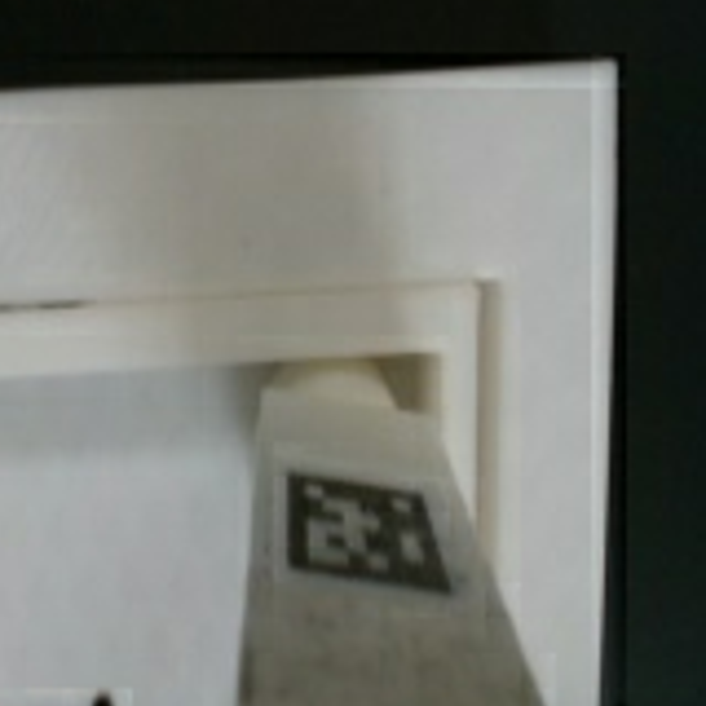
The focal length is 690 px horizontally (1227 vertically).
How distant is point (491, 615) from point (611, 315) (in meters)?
0.060

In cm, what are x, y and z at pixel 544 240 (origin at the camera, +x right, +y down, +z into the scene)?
(3.4, -1.1, 12.7)

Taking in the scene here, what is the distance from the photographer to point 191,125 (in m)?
0.118

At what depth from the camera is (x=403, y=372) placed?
0.432ft

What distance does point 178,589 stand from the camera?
0.509 feet

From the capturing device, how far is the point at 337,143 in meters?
0.122

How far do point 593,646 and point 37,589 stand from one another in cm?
11.8

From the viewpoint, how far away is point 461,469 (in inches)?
5.10

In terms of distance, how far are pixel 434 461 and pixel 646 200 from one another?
0.072 m

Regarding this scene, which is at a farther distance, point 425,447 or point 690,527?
point 690,527

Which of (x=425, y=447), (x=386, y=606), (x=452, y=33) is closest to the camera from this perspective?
(x=386, y=606)

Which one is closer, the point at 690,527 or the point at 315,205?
the point at 315,205

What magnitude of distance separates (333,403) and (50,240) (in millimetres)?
52

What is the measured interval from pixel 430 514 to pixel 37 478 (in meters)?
0.094

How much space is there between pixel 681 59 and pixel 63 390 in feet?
0.454

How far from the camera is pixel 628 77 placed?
0.154 m

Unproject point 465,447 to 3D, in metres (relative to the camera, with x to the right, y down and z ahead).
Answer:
(0.021, 0.010, 0.129)

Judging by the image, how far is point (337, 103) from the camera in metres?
0.121

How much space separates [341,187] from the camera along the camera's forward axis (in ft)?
0.402

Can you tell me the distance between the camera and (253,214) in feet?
0.399

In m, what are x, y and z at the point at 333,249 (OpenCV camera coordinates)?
(-0.004, -0.010, 0.124)

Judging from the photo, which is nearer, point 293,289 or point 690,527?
point 293,289

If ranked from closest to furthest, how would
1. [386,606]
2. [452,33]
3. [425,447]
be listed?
[386,606]
[425,447]
[452,33]
